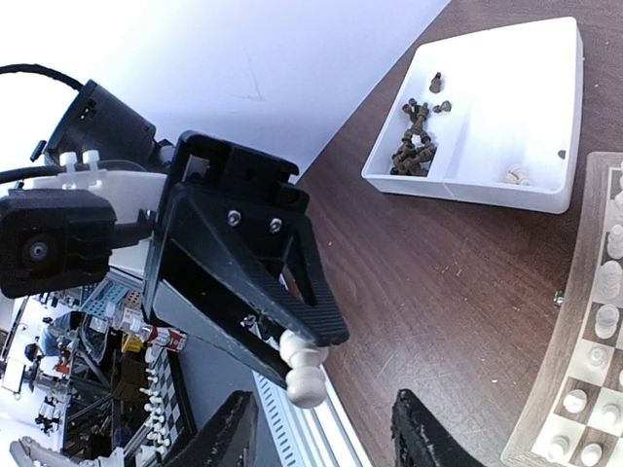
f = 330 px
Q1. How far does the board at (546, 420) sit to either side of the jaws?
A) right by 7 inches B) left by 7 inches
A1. A

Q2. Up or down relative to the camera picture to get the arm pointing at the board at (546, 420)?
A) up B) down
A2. B

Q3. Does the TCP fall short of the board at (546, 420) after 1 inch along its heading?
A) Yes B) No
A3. A

